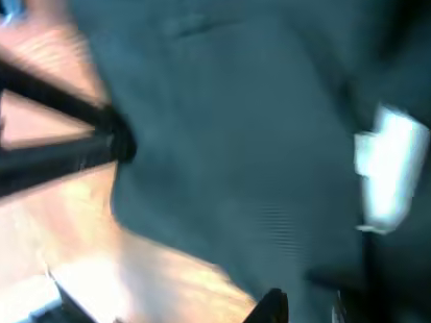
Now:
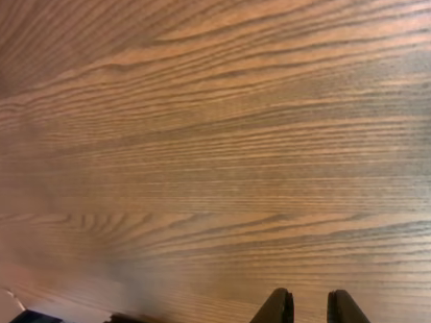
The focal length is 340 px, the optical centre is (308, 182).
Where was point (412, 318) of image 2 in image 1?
out of view
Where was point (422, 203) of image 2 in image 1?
out of view
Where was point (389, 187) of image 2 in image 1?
out of view
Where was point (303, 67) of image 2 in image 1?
out of view
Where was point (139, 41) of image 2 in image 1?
out of view
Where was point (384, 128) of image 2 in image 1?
out of view
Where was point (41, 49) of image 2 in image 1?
out of view
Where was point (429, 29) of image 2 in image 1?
out of view
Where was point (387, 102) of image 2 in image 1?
out of view
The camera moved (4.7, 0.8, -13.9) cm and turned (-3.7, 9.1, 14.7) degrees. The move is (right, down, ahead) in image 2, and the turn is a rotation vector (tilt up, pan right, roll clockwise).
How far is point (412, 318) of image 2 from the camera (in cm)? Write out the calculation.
Same point in image 1: out of view, so can't triangulate
Estimated depth ≈ 28.8 cm
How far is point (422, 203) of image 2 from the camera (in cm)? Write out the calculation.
Same point in image 1: out of view, so can't triangulate
Estimated depth ≈ 23.6 cm
